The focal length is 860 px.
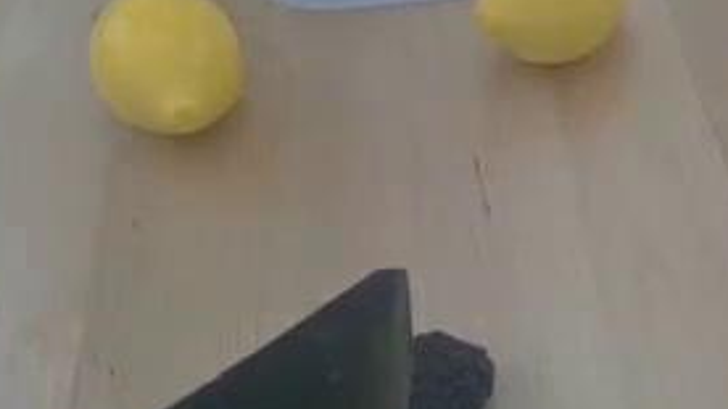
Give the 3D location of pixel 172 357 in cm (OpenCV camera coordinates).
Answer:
(-4.9, 4.0, 23.9)

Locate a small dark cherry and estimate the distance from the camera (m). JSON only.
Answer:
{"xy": [447, 389], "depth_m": 0.208}

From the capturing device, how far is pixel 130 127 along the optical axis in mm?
290

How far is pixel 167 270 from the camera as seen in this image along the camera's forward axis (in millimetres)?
256

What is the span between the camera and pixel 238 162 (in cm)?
27.5

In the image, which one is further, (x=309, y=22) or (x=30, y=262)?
(x=309, y=22)

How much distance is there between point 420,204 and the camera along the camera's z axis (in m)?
0.26

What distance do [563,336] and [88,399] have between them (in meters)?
0.12

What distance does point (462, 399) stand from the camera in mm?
207

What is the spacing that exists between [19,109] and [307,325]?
0.24 metres

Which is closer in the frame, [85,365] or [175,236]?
[85,365]

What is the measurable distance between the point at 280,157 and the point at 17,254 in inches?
3.12

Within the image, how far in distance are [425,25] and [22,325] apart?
155 mm

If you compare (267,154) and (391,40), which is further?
(391,40)

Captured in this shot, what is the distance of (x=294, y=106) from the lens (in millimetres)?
285

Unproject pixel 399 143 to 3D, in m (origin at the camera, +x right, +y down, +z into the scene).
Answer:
(0.012, -0.019, 0.270)

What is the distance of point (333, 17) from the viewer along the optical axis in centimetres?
30.8

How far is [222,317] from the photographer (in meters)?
0.24
